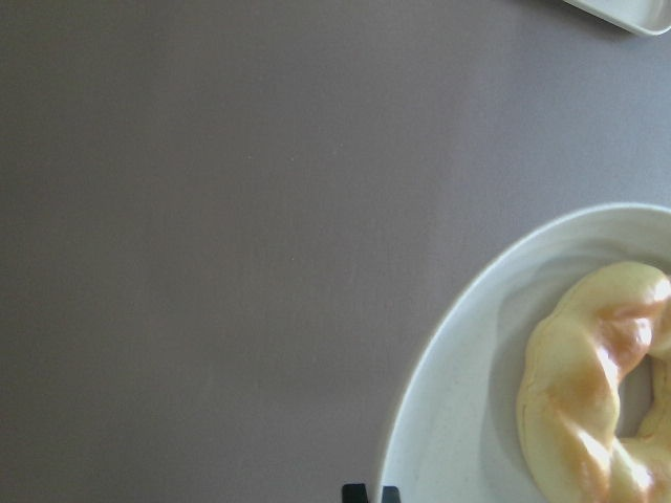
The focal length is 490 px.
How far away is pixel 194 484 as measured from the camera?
0.28 m

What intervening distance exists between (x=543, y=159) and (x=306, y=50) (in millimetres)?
187

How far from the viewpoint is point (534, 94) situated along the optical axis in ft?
1.13

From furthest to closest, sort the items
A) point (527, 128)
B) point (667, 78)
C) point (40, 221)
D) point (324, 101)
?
point (667, 78), point (527, 128), point (324, 101), point (40, 221)

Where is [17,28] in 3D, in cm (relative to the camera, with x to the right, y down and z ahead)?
(-15.7, -11.1, 23.8)

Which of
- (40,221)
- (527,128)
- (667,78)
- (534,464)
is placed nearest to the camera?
(534,464)

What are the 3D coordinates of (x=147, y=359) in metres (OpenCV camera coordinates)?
(-0.104, 0.058, 0.270)

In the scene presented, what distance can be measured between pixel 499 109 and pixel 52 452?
342 mm

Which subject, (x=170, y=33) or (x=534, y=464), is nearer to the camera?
(x=534, y=464)

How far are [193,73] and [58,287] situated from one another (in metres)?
0.13

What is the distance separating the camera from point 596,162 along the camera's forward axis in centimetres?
36.9

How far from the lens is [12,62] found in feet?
0.78

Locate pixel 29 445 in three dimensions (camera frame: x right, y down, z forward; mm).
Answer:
(-160, 100, 253)

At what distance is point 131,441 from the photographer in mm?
269

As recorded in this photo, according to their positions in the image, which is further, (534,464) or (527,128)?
(527,128)

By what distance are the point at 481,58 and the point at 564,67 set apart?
0.07 metres

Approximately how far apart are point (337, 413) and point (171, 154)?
0.19 metres

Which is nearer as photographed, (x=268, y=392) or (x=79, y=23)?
(x=79, y=23)

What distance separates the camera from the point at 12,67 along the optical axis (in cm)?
23.9

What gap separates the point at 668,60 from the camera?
0.39m

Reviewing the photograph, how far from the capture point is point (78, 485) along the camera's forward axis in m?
0.26

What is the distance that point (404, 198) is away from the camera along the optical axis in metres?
0.32

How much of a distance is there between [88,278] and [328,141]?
15.5cm
